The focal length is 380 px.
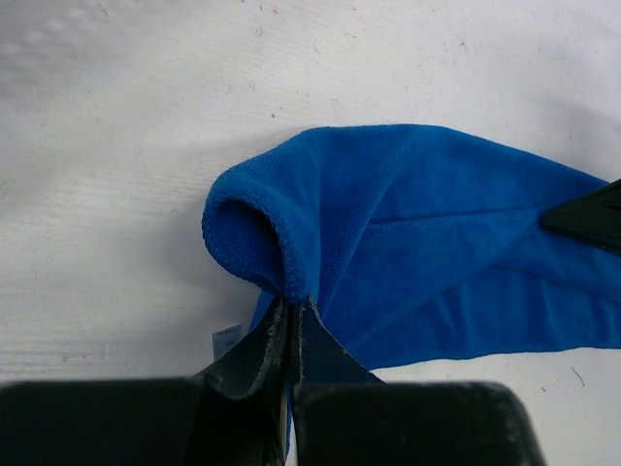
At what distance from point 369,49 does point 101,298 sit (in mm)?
202

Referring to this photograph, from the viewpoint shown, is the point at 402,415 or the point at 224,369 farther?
the point at 224,369

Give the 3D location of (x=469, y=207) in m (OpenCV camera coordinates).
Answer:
(0.102, -0.019, 0.252)

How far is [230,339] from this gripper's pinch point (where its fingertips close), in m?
0.059

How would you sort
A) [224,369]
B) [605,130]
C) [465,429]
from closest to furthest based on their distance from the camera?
[465,429] < [224,369] < [605,130]

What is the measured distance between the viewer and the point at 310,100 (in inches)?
8.37

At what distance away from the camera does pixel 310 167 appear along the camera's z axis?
19.2 cm

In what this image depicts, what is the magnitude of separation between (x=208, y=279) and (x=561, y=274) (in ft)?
0.842

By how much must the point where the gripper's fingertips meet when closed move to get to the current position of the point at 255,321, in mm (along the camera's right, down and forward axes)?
(-23, 19, 42)

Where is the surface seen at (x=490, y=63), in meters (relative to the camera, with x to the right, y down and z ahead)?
(0.129, -0.128, 0.278)

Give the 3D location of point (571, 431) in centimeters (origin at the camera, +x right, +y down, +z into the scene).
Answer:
(20.4, 15.7, 30.0)

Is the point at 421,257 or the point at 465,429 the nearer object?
the point at 465,429

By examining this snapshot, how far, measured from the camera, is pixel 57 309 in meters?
0.158

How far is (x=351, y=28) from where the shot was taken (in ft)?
0.744

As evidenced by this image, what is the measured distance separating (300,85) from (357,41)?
5.1 centimetres

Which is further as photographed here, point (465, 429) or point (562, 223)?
point (562, 223)

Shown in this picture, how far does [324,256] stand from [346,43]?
0.129m

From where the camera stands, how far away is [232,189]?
142 millimetres

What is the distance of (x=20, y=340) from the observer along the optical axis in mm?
152

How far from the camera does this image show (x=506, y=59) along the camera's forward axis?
286 millimetres

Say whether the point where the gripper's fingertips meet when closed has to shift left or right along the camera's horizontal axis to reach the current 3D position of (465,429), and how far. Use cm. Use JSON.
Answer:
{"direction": "right", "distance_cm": 2.0}

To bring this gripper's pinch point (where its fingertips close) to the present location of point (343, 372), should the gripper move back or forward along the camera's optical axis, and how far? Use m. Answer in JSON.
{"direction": "back", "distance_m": 0.073}

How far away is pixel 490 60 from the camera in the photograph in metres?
0.278

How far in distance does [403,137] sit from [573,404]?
10.35 inches

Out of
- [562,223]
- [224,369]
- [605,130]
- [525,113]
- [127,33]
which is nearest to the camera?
[224,369]

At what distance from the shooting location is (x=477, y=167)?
258mm
